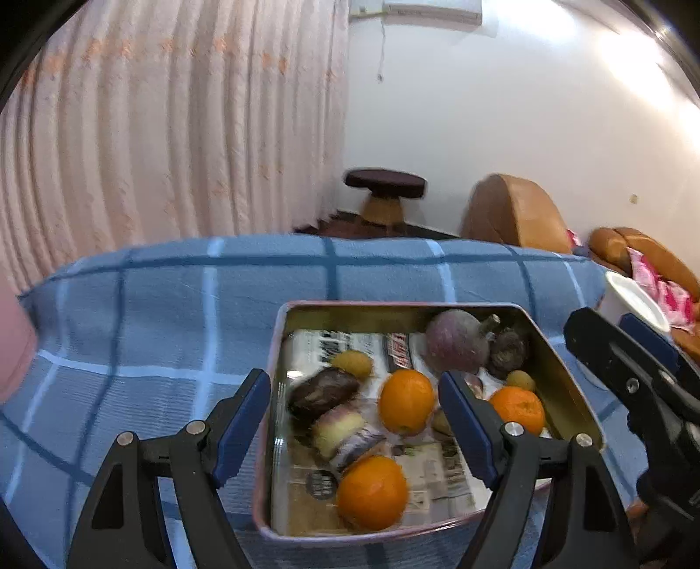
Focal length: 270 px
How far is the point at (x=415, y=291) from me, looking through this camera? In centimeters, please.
23.1 centimeters
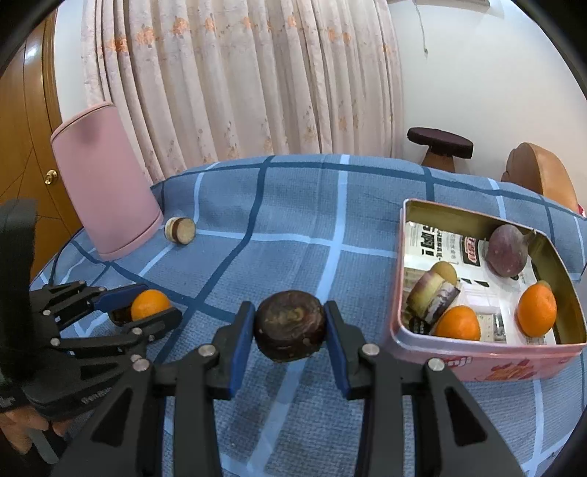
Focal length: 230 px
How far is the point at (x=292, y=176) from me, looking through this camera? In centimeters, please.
26.7 centimeters
